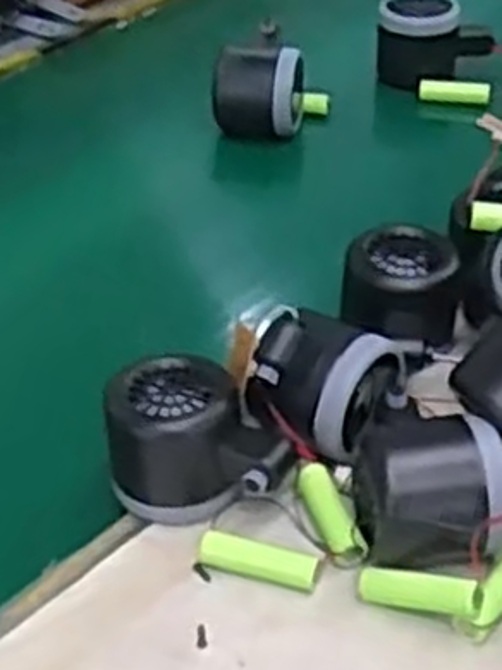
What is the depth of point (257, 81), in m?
0.803
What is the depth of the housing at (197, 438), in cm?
52.2
